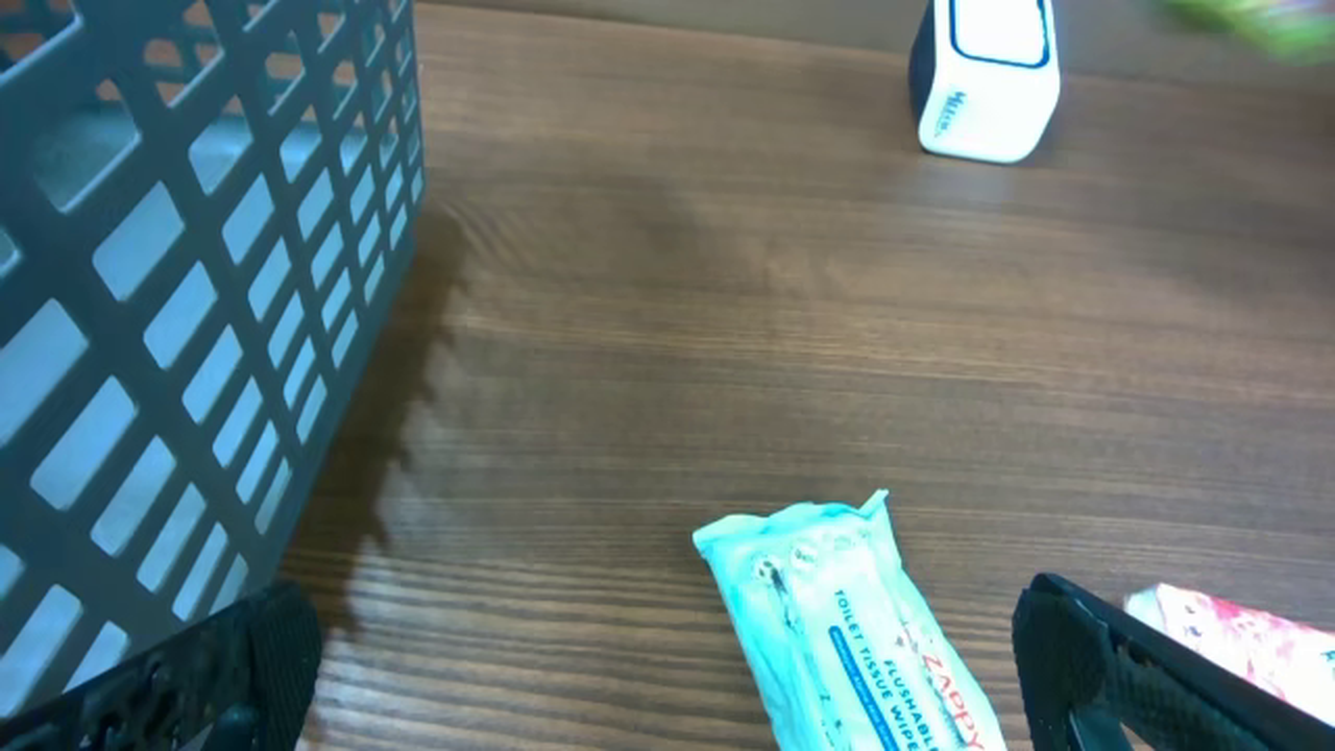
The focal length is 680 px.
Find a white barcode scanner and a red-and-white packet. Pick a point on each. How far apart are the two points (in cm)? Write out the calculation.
White barcode scanner: at (985, 80), depth ~ 46.4 cm
Red-and-white packet: at (1273, 649), depth ~ 25.3 cm
Gap in the image plane ~ 30.8 cm
Depth gap = 46.4 - 25.3 = 21.1 cm
Straight-line distance = sqrt(gap in the image plane**2 + depth gap**2) = sqrt(30.8**2 + 21.1**2) = 37.3 cm
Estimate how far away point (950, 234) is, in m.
0.44
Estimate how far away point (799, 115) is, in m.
0.52
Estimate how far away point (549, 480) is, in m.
0.30
